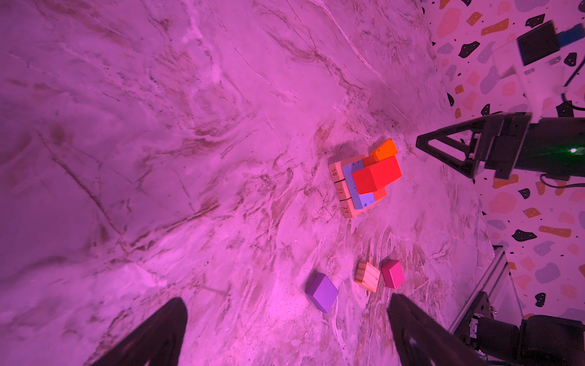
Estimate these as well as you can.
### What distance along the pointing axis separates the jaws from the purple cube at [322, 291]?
about 4.2 inches

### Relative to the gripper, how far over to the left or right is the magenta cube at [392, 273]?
right by 6.2 inches

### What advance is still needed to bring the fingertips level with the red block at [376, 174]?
about 7.0 inches

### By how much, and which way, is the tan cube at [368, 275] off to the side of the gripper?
right by 4.3 inches

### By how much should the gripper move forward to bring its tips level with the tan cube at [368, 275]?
about 5.7 inches

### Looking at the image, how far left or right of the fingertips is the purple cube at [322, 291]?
right by 1.5 inches

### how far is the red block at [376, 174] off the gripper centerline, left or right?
right by 4.4 inches

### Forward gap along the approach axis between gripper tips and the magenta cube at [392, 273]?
about 6.5 inches

